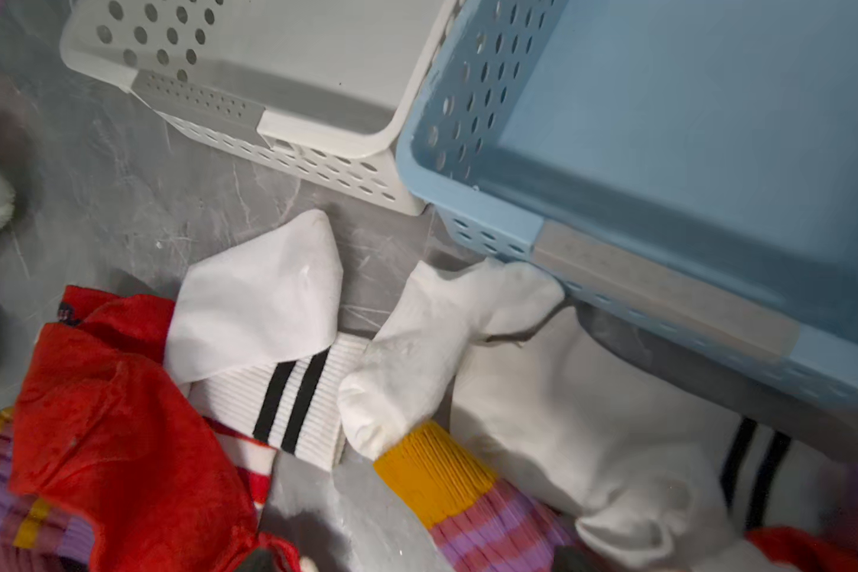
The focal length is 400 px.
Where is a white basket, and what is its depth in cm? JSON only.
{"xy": [286, 81], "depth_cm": 27.4}
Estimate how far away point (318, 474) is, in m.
0.229
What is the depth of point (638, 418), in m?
0.197
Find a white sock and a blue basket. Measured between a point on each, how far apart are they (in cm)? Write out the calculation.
White sock: at (496, 298), depth ≈ 19.7 cm
Blue basket: at (696, 150), depth ≈ 20.7 cm
Difference in the image plane ≈ 13.0 cm
Depth difference = 20.7 − 19.7 = 1.0 cm
Total distance = √(difference in the image plane² + depth difference²) = √(13.0² + 1.0²) = 13.0 cm
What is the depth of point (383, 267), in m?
0.242
